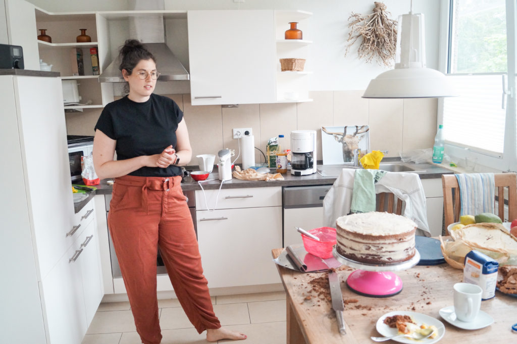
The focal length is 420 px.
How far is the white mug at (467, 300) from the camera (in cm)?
115.9
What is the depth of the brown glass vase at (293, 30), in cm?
294.5
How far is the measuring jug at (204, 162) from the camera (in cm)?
289.1
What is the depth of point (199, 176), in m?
2.746
